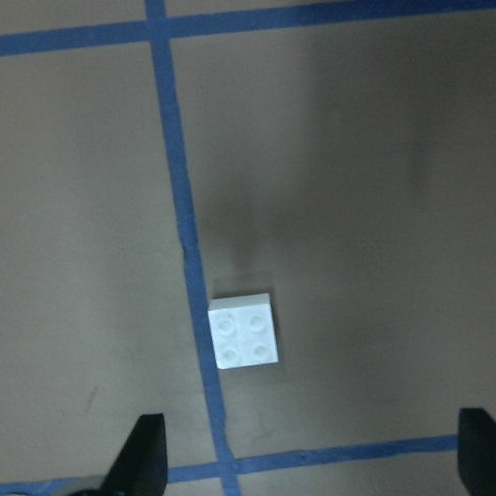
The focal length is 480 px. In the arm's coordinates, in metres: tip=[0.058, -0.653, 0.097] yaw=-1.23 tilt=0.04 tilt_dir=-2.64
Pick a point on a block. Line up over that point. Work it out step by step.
Block: at (245, 332)
Where the gripper would land: (294, 325)
Error right in the image ≈ -0.026 m
Error up in the image ≈ 0.004 m
Image right, in the arm's axes = (cos(yaw), sin(yaw)) = (cos(-1.23), sin(-1.23)) = (0.334, -0.942)
Image up, in the arm's axes = (-sin(yaw), cos(yaw)) = (0.942, 0.334)
Move = error right * image right + error up * image up = -0.026 * (0.334, -0.942) + 0.004 * (0.942, 0.334) = (-0.005, 0.026) m
Goal = tip + move = (0.058, -0.653) + (-0.005, 0.026) = (0.053, -0.627) m
Length of the move = sqrt((-0.005)^2 + 0.026^2) = 0.026 m
Already lined up (within 0.02 m)? 0.026 >= 0.02, so no
